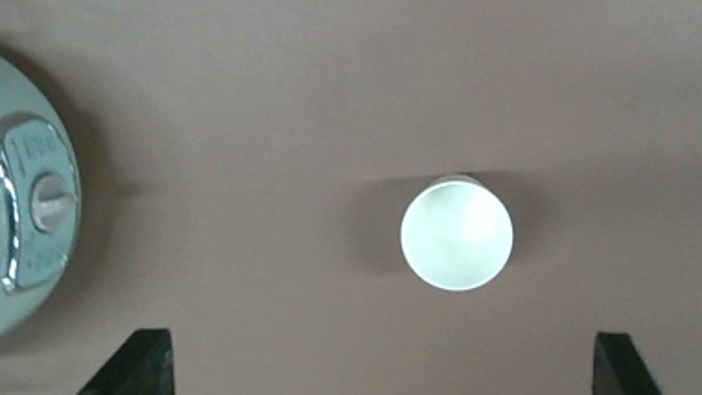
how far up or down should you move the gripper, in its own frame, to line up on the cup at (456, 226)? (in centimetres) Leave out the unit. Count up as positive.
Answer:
-6.4
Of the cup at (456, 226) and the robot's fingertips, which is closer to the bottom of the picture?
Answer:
the robot's fingertips
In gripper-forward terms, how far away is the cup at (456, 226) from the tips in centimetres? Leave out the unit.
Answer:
36.6
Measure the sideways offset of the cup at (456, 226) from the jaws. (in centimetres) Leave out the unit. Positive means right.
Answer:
3.1
